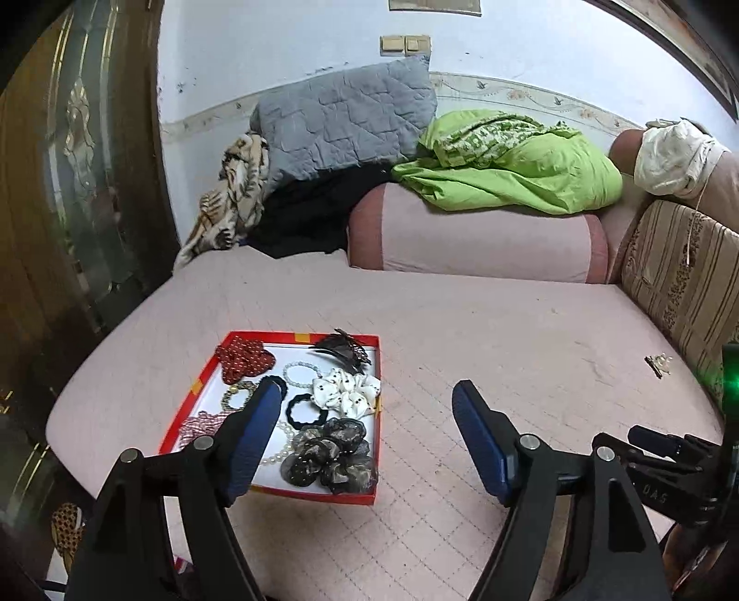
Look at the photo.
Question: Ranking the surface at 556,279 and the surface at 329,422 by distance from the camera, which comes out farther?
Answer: the surface at 556,279

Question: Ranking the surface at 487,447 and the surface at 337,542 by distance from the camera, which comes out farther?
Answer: the surface at 337,542

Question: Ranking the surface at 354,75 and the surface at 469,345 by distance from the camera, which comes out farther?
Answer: the surface at 354,75

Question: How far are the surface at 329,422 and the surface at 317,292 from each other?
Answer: 0.386 meters

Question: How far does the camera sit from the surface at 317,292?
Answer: 0.638 meters

